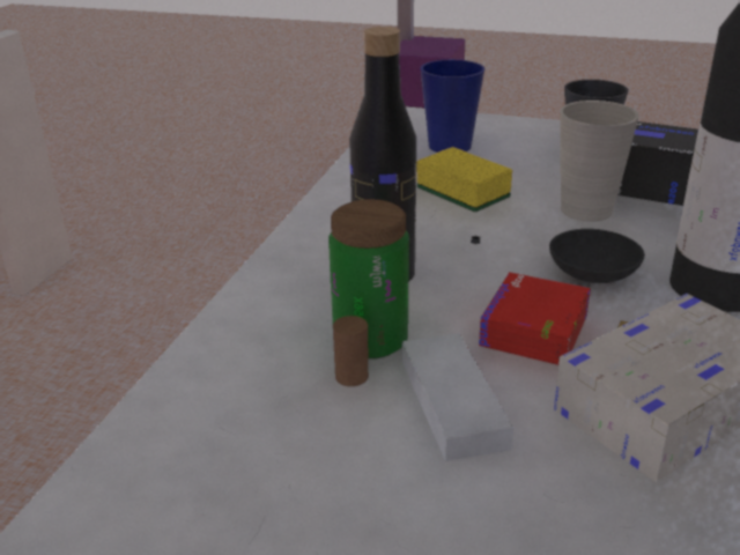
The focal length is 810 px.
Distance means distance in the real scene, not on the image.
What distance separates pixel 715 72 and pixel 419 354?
0.328m

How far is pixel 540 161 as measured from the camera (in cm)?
101.9

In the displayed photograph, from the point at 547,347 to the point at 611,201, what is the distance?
28.1 centimetres

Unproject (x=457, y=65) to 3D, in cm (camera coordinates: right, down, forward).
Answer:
(11.3, -27.5, 104.8)

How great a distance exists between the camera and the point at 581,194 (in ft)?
2.811

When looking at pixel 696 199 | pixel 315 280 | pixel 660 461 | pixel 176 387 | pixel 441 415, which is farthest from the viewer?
pixel 315 280

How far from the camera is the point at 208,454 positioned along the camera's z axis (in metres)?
0.571

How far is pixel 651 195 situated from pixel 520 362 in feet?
1.170

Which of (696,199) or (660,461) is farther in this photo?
(696,199)

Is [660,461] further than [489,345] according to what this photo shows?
No

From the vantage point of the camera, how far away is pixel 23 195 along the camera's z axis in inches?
94.64

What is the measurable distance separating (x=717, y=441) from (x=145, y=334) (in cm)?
192.5

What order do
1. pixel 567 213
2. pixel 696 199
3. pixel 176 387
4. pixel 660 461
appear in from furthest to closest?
1. pixel 567 213
2. pixel 696 199
3. pixel 176 387
4. pixel 660 461

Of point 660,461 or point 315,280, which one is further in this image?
point 315,280

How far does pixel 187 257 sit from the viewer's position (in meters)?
2.668

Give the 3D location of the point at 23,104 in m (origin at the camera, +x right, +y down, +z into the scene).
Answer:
(-1.006, -0.502, 2.351)

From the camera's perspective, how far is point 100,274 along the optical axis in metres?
2.580

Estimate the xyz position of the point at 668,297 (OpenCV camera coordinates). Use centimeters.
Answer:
(27.2, 1.8, 73.7)

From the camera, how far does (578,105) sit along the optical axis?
870mm

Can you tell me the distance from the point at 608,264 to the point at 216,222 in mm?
2248

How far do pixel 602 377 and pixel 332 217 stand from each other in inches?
9.10

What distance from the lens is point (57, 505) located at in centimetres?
53.2

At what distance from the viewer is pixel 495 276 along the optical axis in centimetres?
77.5
